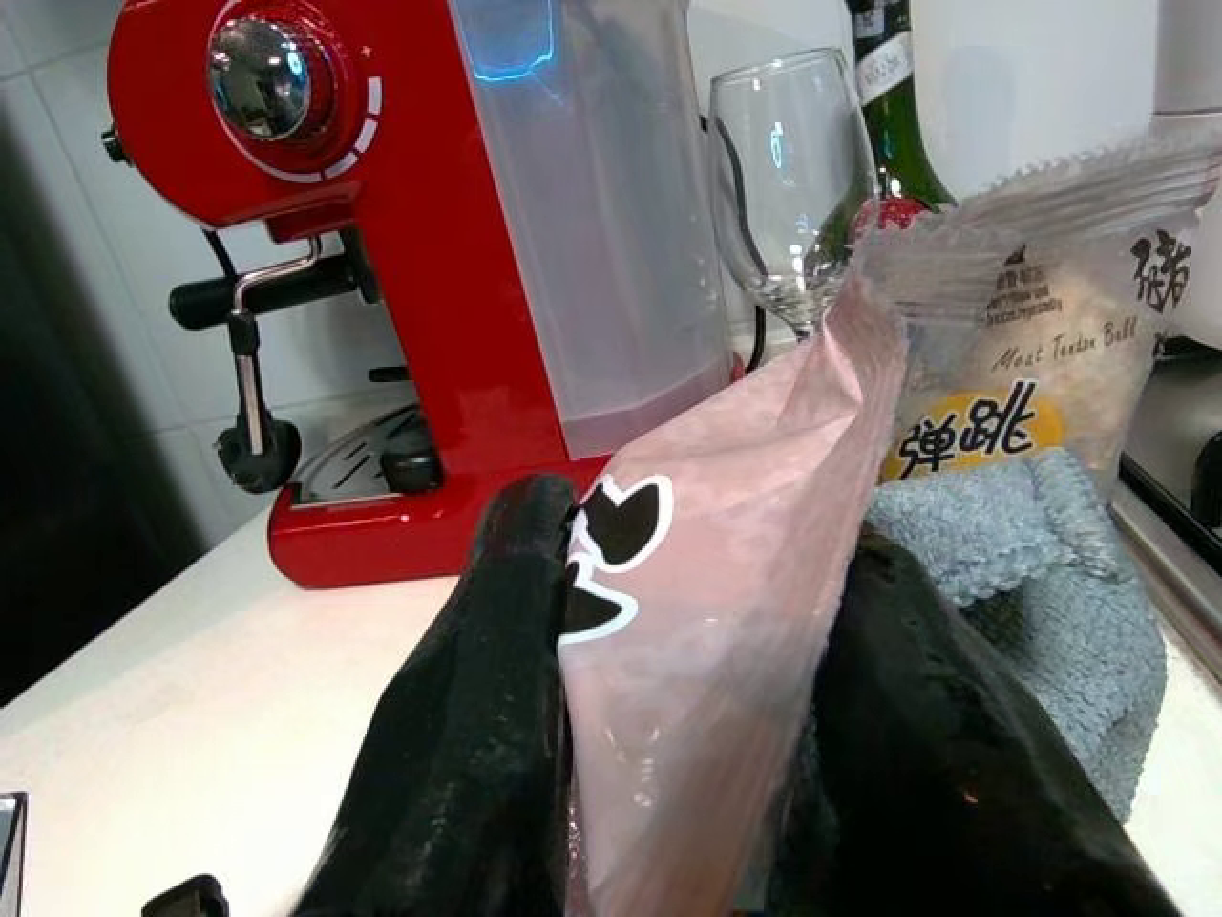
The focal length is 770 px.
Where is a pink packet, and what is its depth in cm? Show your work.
Location: (715, 533)
Opposite edges: (572, 551), (829, 630)
Apparent size = √((829 − 572)² + (630 − 551)²) = 269 px
True size ≈ 2.5 cm
Depth = focal length × true size / apparent size = 770 × 2.5 / 269 = 7.2 cm
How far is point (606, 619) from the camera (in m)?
0.065
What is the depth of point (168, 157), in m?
0.335
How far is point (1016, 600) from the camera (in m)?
0.089
